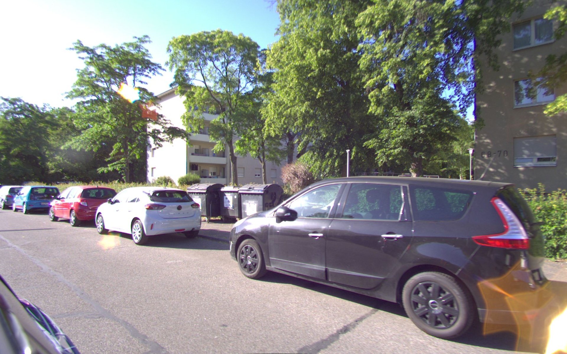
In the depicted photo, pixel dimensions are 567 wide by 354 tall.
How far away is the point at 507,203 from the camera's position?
279 centimetres

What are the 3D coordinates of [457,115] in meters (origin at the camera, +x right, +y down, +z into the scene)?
(6.81, -2.26, 11.25)

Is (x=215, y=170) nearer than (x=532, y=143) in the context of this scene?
No

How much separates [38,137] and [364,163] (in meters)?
43.3

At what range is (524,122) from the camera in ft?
45.7

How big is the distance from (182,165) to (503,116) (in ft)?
105

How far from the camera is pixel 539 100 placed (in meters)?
13.9

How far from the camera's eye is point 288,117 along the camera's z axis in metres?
15.5

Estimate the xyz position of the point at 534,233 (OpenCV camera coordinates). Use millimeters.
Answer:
(2324, 511, 2677)

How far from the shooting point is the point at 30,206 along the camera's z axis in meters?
15.2

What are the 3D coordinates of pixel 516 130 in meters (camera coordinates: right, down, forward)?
(11.38, -2.11, 14.16)

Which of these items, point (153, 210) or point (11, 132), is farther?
point (11, 132)

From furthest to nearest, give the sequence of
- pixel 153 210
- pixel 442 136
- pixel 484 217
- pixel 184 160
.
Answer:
pixel 184 160
pixel 442 136
pixel 153 210
pixel 484 217

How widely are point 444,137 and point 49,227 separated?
15.2 metres

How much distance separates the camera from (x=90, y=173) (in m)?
43.6

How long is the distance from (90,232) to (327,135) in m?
11.2

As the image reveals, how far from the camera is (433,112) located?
11133 millimetres

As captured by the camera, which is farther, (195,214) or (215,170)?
(215,170)

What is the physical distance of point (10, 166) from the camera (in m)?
38.3

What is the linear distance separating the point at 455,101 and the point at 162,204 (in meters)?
10.7

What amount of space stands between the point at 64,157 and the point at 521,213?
52.3 meters

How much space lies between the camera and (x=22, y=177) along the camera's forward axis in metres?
42.0

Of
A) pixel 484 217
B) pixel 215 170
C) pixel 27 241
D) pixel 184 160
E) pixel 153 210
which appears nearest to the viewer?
pixel 484 217
